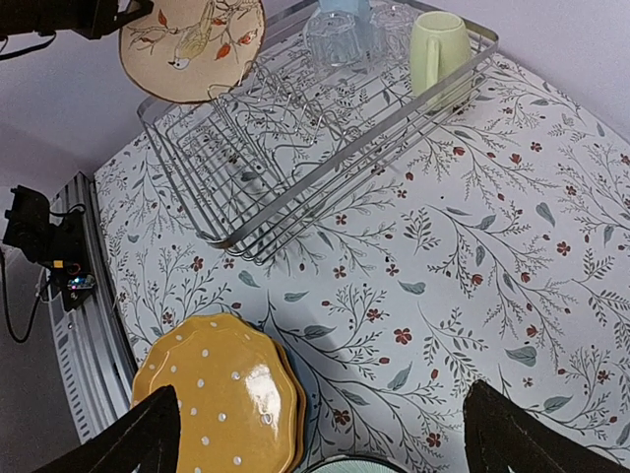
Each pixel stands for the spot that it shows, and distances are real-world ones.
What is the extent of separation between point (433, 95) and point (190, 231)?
1.101ft

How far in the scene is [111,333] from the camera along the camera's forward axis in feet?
1.250

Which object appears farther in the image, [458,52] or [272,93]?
[272,93]

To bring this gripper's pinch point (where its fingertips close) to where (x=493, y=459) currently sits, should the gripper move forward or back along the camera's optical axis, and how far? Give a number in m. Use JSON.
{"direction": "back", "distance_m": 0.020}

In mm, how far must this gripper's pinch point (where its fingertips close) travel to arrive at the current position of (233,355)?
215

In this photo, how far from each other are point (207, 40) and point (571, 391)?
0.588 metres

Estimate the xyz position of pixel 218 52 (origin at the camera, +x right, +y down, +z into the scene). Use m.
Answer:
(-0.136, -0.251, 0.404)

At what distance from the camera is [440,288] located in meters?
0.313

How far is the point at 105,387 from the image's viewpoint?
1.132 ft

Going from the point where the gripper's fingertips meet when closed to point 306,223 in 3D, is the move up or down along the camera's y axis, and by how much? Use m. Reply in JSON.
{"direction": "up", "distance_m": 0.065}

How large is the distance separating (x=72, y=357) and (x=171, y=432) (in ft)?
1.447

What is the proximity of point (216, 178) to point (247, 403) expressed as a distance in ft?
1.016

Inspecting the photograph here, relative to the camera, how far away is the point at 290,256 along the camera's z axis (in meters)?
0.370

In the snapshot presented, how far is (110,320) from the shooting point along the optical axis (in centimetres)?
39.1

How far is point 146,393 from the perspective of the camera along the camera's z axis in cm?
29.6

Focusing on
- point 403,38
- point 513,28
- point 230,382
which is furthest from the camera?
point 513,28

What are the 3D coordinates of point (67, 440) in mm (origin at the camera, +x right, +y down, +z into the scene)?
(-349, 289, 317)

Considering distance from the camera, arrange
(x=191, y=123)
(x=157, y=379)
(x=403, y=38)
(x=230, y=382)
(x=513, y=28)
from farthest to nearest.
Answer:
1. (x=191, y=123)
2. (x=513, y=28)
3. (x=403, y=38)
4. (x=157, y=379)
5. (x=230, y=382)

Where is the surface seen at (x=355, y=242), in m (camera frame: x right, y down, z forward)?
(0.042, 0.009, 0.359)

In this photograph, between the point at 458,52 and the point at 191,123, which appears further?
the point at 191,123

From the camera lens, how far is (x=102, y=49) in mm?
456

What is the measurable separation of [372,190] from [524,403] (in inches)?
11.04

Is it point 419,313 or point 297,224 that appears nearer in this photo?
point 419,313

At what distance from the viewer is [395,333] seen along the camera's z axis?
30.5 centimetres

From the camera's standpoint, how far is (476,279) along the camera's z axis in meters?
0.307

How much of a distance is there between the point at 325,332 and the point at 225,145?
31.8cm

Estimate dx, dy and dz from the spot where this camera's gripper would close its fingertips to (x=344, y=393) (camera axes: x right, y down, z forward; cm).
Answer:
(2.4, 9.6, 19.6)
